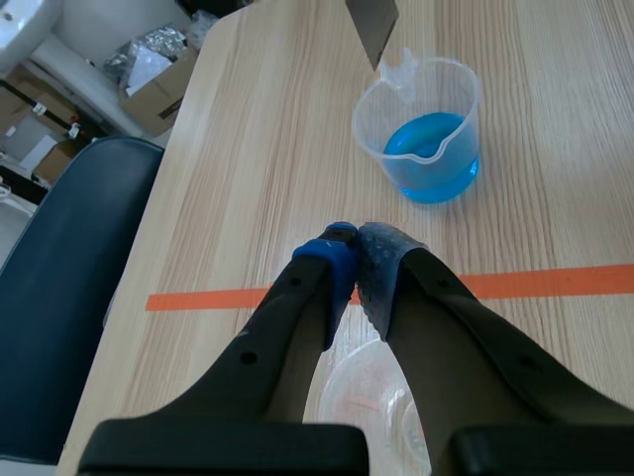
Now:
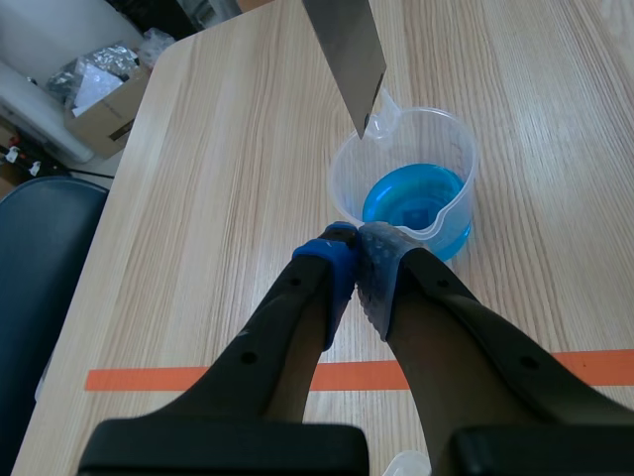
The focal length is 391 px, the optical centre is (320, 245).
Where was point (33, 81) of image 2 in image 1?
[91, 63]
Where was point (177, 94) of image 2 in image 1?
[225, 64]
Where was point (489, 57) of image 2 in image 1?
[511, 18]
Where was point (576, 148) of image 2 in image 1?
[582, 98]
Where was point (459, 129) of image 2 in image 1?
[465, 74]
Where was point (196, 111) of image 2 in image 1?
[242, 78]
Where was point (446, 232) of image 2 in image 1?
[452, 166]
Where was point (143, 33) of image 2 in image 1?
[191, 15]
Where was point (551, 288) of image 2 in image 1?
[546, 218]
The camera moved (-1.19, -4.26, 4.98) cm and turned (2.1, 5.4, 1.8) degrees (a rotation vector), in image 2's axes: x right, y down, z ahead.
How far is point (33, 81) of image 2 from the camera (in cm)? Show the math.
Match in image 1: (91, 63)
Lens distortion: small
With the camera's turn undone = (91, 63) rotated by (-2.1, -5.4, -1.8) degrees = (37, 77)
Parallax in x = 37 - 33 = 4 px, too small to triangulate
Estimated depth: about 196.6 cm
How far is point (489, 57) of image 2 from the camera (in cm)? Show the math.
Match in image 1: (511, 18)
Lens distortion: small
With the camera's turn undone = (511, 18) rotated by (-2.1, -5.4, -1.8) degrees = (458, 40)
Parallax in x = 458 - 489 = -31 px
Pixels from centre = 458 - 320 = 138 px
Depth = (focal length * move right - pixels from centre * move ahead) / parallax = (391 * (-1.19) - 138 * 4.98) / (-31) = (-465.29 - 687.24) / (-31) = -1152.53 / (-31) = 37.2 cm
